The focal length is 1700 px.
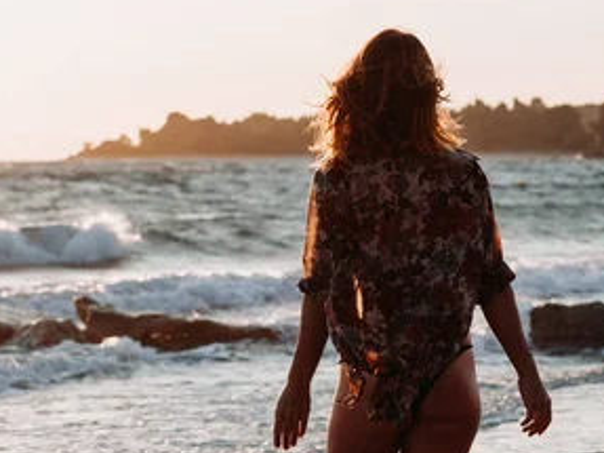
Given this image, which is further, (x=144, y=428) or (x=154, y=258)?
(x=154, y=258)

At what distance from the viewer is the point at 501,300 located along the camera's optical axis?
4.62m

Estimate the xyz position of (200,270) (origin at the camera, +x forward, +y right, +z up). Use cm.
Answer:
(3120, -184, -81)

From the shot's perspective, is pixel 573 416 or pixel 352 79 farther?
pixel 573 416

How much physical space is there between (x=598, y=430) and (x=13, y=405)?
4.12 metres

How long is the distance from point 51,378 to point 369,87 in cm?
958

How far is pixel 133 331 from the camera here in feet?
55.1

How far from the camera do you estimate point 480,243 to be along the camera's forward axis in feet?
14.8

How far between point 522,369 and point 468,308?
0.77 ft

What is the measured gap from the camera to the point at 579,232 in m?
42.7

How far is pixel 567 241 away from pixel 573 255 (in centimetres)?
631

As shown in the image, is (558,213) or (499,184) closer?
(558,213)

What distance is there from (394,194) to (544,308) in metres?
13.0

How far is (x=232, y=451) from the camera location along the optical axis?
9.72 m

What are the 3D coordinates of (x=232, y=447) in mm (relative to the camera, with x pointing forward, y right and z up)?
(9902, -402, -1281)

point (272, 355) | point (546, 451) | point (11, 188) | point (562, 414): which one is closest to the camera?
point (546, 451)

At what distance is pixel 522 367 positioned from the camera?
462 cm

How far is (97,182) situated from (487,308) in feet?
210

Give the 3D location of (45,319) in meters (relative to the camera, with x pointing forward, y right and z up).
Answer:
(16.59, -2.48, -0.90)

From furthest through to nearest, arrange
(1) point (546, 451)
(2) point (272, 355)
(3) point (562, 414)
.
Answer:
(2) point (272, 355) → (3) point (562, 414) → (1) point (546, 451)

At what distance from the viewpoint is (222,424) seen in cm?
1096

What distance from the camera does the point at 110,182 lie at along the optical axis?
68009 mm

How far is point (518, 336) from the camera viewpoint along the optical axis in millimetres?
4667
